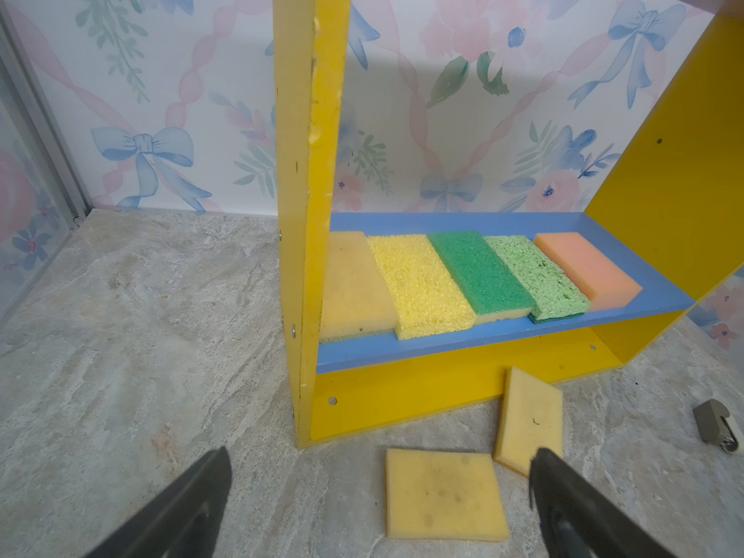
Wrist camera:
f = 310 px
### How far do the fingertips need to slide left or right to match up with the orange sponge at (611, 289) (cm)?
24.9 cm right.

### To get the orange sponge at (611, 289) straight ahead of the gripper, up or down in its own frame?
Down.

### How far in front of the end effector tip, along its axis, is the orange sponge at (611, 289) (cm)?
Approximately 22.9 cm.

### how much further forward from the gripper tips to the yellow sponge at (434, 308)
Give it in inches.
Approximately 7.1 in.

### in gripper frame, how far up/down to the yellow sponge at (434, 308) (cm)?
5.4 cm down.

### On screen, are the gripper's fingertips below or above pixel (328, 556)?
Above.

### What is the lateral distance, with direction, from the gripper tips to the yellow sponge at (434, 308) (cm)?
5.3 cm right.

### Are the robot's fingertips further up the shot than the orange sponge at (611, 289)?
No.

